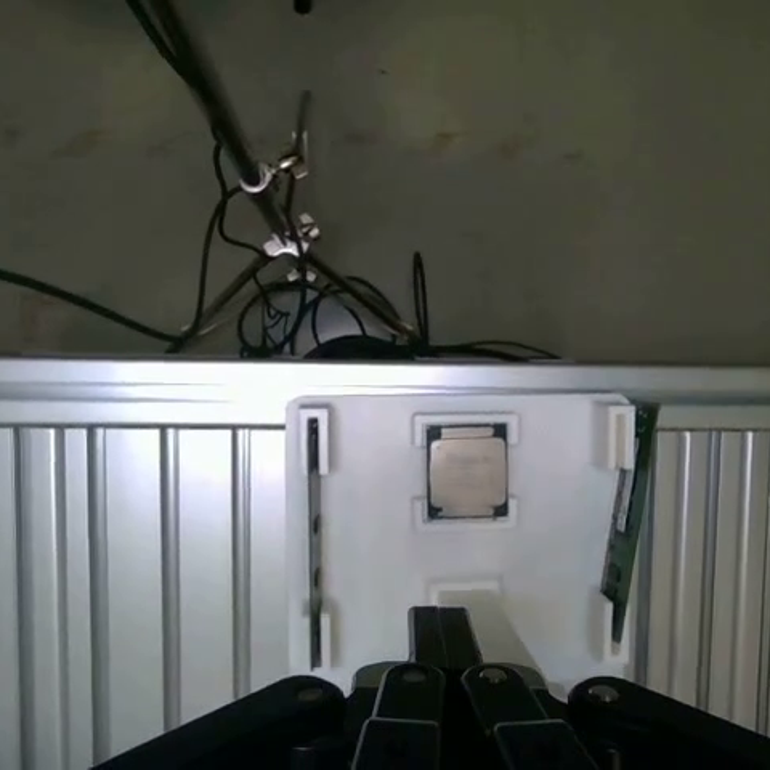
The breadth of the square silver processor @ column 467, row 456 is about 0.042 m.
